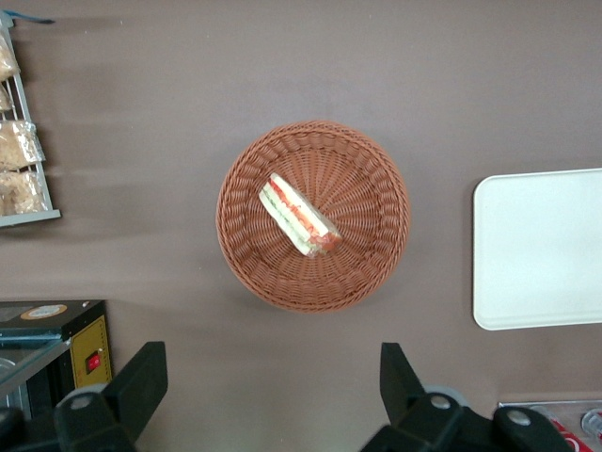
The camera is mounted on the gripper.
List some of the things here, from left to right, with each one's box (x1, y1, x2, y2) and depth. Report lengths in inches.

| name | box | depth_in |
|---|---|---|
| packaged bread | [0, 121, 43, 170] | 21.7 |
| packaged bread | [0, 171, 48, 215] | 22.3 |
| gray metal rack | [0, 10, 61, 228] | 22.3 |
| black yellow toaster oven | [0, 300, 112, 419] | 19.4 |
| wrapped sandwich | [0, 177, 11, 217] | 22.0 |
| brown wicker basket | [216, 121, 410, 313] | 23.0 |
| packaged bread | [259, 173, 342, 257] | 19.2 |
| white tray | [473, 169, 602, 330] | 24.2 |
| white tray | [499, 400, 602, 452] | 25.9 |

